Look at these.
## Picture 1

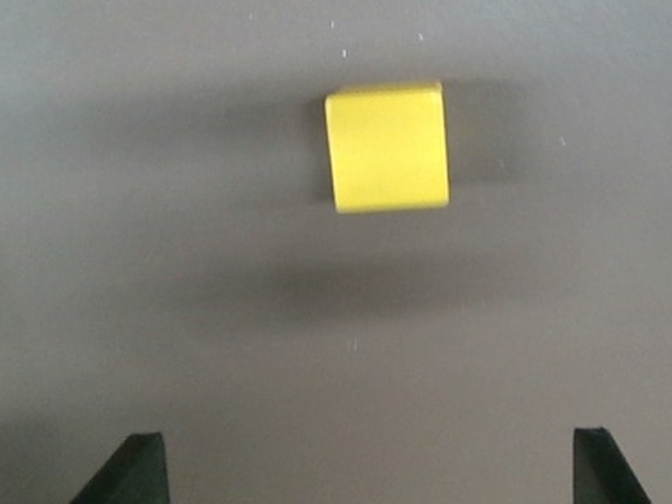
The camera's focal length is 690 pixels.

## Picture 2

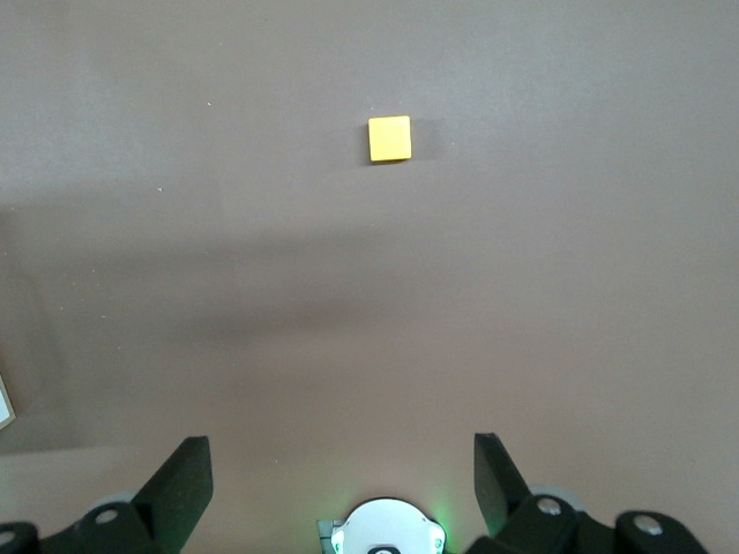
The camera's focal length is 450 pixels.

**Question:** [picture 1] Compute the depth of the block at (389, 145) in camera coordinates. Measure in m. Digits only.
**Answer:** 0.299

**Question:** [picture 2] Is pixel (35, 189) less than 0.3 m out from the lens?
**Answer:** no

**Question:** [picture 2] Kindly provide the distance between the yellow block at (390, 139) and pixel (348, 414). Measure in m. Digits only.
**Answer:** 0.414

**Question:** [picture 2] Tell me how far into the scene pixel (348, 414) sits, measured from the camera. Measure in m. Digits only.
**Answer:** 0.693

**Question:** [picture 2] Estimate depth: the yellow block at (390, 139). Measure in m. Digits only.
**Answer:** 0.553

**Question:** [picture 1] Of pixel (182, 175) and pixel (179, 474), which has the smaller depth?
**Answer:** pixel (182, 175)

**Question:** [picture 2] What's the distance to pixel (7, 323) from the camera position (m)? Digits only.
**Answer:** 0.675

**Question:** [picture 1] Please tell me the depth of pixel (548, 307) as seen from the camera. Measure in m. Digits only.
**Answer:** 0.351

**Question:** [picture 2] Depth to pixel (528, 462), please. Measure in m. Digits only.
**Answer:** 0.703

